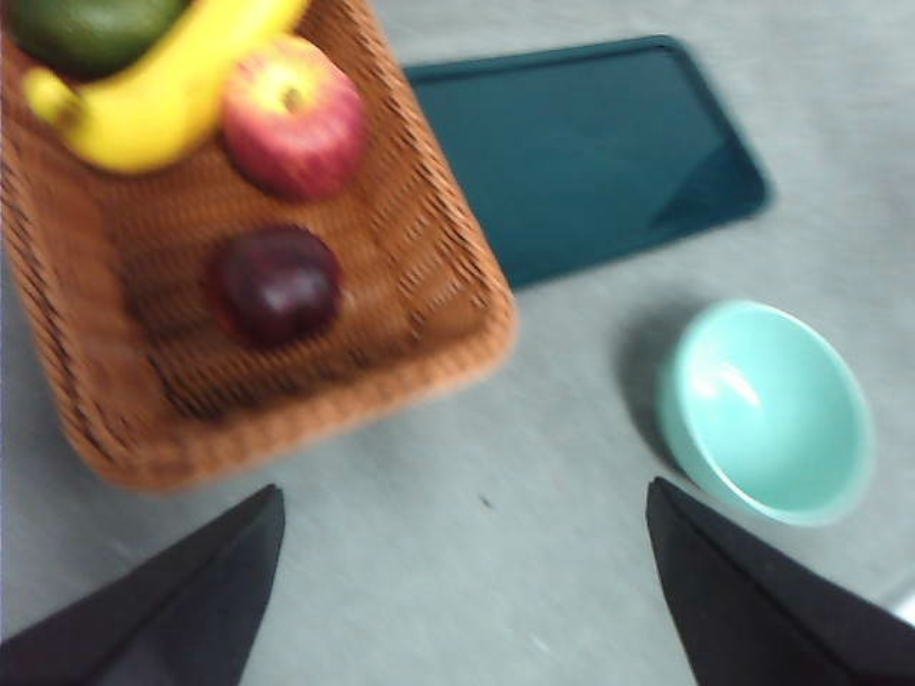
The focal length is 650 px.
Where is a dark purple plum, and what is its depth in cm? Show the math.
Location: (278, 283)
Edges: (220, 299), (338, 272)
Apparent size = √((338 - 220)² + (299 - 272)²) = 121 px
Actual size ≈ 5.3 cm
Distance = focal length · actual size / apparent size = 650 · 5.3 / 121 = 28.5 cm
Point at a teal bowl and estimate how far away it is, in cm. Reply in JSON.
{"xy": [769, 412], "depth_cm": 41.5}
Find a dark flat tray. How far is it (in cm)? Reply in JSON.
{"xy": [586, 150], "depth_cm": 45.0}
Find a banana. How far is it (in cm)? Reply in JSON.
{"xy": [157, 87], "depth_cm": 31.0}
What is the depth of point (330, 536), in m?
0.32
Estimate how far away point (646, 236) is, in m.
0.44
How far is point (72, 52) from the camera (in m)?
0.31
